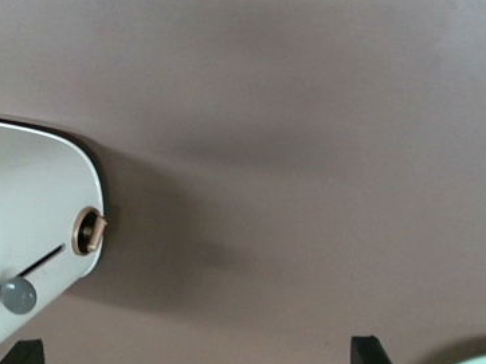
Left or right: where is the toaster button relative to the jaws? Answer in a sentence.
The side of the gripper that the toaster button is on is the left.
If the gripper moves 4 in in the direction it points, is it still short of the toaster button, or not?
yes
